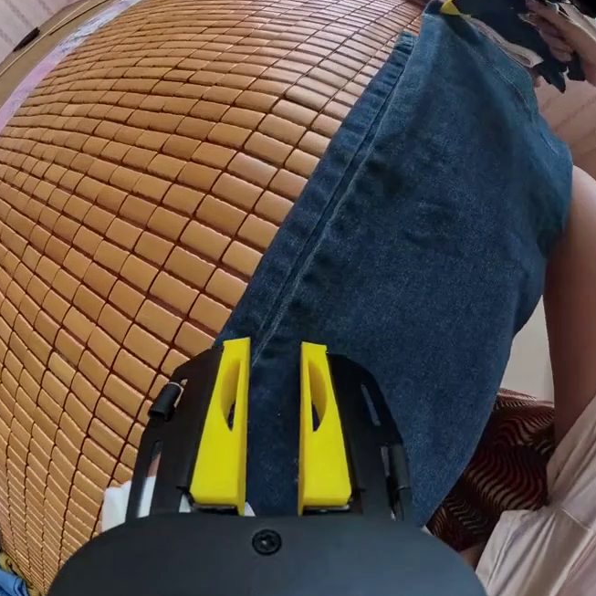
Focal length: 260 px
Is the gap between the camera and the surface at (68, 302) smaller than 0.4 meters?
yes

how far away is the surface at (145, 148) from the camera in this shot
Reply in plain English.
Looks like 0.24 meters.

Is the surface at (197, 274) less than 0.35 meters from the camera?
yes

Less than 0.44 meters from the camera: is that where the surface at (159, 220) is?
yes

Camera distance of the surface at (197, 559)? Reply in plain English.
0.03 meters from the camera.

